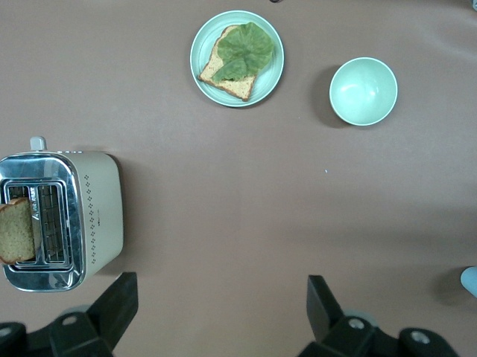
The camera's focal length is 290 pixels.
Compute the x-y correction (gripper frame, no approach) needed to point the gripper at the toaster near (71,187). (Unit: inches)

left by 11.0, then up by 0.9

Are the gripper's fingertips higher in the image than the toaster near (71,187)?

no

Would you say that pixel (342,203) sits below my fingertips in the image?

no

